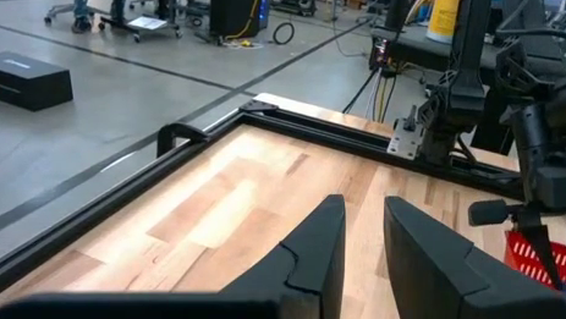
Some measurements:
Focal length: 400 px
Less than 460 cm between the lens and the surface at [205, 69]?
Yes.
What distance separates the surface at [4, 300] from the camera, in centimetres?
About 39.0 cm.
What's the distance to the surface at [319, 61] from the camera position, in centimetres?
About 415.2 cm.
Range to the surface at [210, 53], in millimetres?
About 4019 mm.
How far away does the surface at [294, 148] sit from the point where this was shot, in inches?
About 28.0 in.
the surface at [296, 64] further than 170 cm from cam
Yes.
